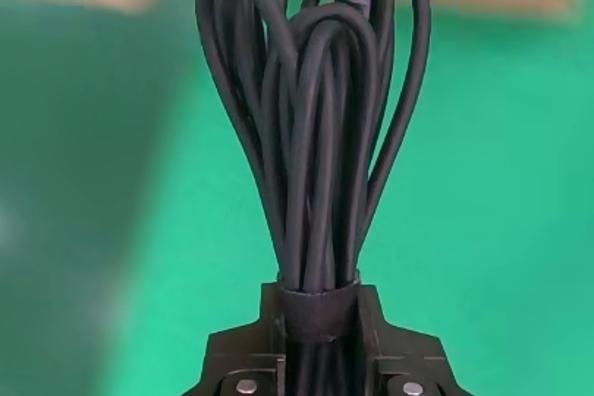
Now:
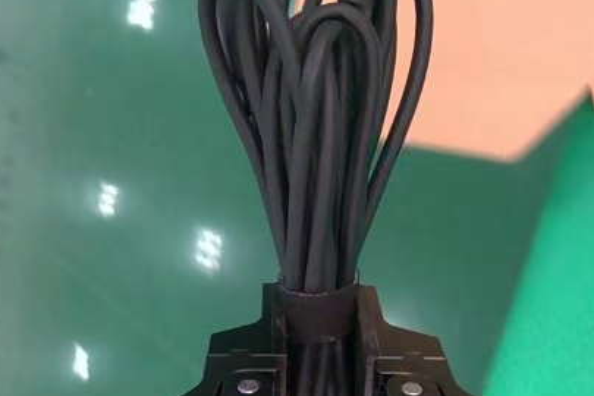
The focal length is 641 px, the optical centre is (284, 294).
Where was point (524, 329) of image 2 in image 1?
[164, 214]
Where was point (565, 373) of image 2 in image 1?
[201, 255]
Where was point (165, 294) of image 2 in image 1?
out of view
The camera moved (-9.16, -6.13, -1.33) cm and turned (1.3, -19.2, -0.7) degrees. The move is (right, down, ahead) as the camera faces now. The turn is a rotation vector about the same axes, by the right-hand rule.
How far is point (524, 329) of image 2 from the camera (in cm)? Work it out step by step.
In image 1: (164, 214)
Lens distortion: small
With the camera's turn undone = (164, 214) rotated by (-1.3, 19.2, 0.7) degrees = (382, 229)
Disparity in x = 382 − 524 = -142 px
Pixels from centre = 382 − 284 = 98 px
Depth = (focal length × move right − pixels from centre × move ahead) ÷ disparity = (641 × (-9.16) − 98 × (-1.33)) ÷ (-142) = (-5871.56 − (-130.34)) ÷ (-142) = -5741.22 ÷ (-142) = 40.4 cm
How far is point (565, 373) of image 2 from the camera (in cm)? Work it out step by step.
In image 1: (201, 255)
Lens distortion: small
With the camera's turn undone = (201, 255) rotated by (-1.3, 19.2, 0.7) degrees = (419, 270)
Disparity in x = 419 − 565 = -146 px
Pixels from centre = 419 − 284 = 135 px
Depth = (focal length × move right − pixels from centre × move ahead) ÷ disparity = (641 × (-9.16) − 135 × (-1.33)) ÷ (-146) = (-5871.56 − (-179.55)) ÷ (-146) = -5692.01 ÷ (-146) = 39.0 cm
